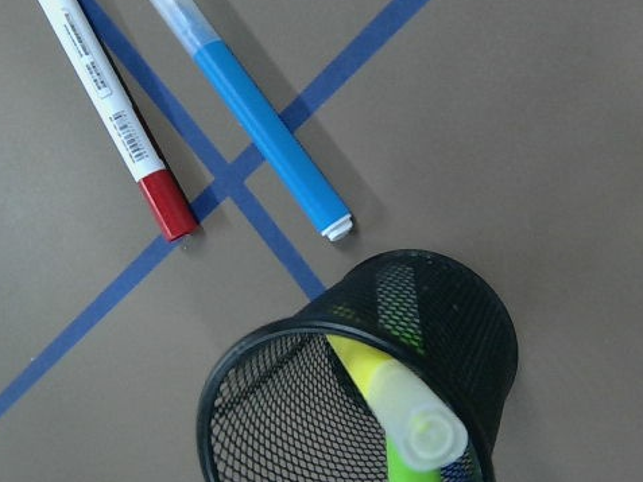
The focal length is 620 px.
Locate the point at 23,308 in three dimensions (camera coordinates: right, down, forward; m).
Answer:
(-0.165, 0.038, 0.349)

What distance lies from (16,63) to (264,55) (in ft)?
0.458

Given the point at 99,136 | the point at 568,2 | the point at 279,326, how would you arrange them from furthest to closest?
the point at 99,136
the point at 568,2
the point at 279,326

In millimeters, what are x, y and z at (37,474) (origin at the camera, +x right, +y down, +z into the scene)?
(-169, 139, 377)

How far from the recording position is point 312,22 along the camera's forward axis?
24.9 cm

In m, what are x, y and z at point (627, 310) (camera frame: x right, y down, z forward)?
(0.112, 0.025, 0.226)

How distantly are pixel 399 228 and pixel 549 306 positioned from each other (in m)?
0.065

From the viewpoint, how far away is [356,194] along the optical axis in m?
0.258

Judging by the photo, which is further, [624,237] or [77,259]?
[77,259]

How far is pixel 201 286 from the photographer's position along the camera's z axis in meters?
0.299

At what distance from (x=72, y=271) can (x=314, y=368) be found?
0.149 m

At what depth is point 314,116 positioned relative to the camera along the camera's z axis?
258 millimetres

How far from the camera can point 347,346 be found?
0.629 feet

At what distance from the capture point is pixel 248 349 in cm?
18.2

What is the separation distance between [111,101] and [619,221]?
0.217m

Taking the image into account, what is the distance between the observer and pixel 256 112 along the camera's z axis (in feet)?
0.837

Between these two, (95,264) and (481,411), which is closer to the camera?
(481,411)

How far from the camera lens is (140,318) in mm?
318

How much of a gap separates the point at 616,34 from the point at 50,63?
0.253m

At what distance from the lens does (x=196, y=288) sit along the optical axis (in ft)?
0.986

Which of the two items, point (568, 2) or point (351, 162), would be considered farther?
point (351, 162)

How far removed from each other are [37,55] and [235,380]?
207 mm

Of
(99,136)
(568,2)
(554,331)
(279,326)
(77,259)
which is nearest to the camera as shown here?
(279,326)
